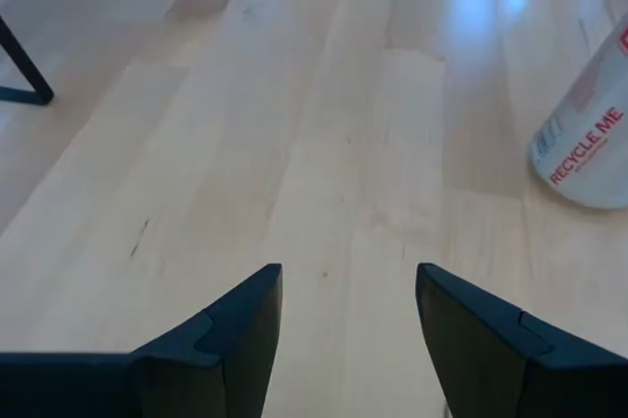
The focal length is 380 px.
Q: If a wipe transition reveals the image starting from the right edge, is the gripper revealed after or before the black frame bar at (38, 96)?
A: before
Q: Before grasping, the arm should get the black frame bar into the image centre. Should the camera yaw right or left?
A: left
